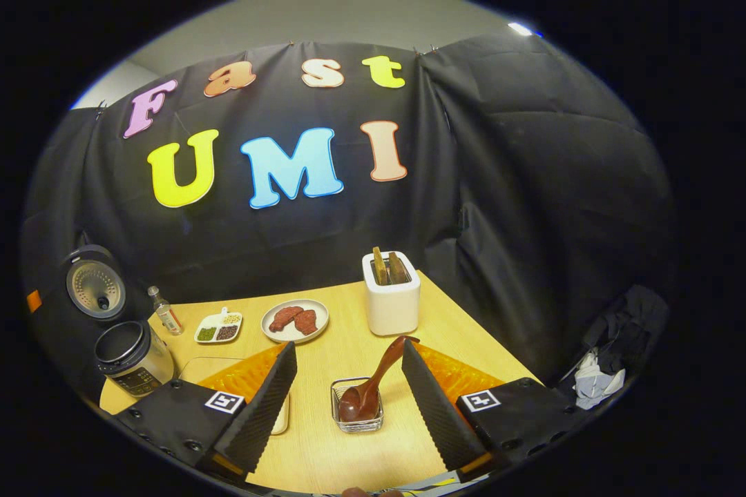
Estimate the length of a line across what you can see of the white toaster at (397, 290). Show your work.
True size: about 12.1 cm
Edge pixels: (366, 293), (420, 288)
Size in the image = sqrt((420 - 366)^2 + (293 - 288)^2) = 54 px
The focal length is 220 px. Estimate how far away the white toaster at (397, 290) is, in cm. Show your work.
Distance from the camera = focal length * true size / size in the image = 220 * 12.1 / 54 = 49.3 cm
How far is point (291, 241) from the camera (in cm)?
85.8
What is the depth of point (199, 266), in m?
0.77
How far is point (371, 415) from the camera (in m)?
0.24
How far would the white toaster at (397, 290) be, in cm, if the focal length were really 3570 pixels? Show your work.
Distance from the camera = focal length * true size / size in the image = 3570 * 12.1 / 54 = 799.9 cm
